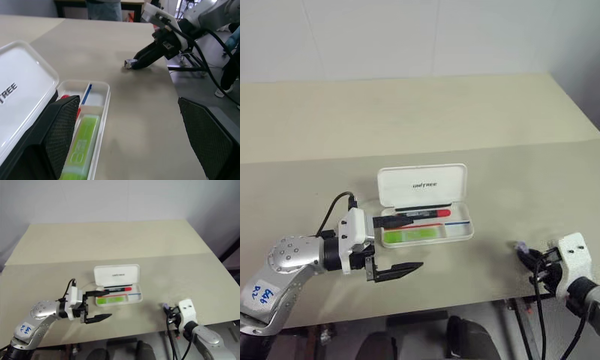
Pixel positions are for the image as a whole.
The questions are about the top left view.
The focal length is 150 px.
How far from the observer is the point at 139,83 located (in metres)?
0.28

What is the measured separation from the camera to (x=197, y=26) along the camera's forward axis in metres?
0.26

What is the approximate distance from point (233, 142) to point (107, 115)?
164 millimetres

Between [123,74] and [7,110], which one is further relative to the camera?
[123,74]

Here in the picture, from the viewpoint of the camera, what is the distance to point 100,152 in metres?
0.17

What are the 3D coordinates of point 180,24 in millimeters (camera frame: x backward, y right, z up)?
(-264, 110, 121)

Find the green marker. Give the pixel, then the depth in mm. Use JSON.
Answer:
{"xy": [82, 142], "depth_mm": 151}

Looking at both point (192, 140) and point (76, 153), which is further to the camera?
point (76, 153)

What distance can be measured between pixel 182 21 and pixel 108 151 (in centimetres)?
25.3

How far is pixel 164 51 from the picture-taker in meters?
0.28

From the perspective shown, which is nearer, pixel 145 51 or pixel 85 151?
pixel 85 151

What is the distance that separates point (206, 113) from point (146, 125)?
13.3 centimetres

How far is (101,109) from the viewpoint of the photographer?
19.5 cm

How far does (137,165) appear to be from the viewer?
6.22 inches

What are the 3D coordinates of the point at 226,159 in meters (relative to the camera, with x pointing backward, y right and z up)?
(-0.058, 0.043, -0.027)

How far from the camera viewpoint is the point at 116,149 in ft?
0.56

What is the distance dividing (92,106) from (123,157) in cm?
7.3

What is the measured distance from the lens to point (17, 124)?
0.499 ft
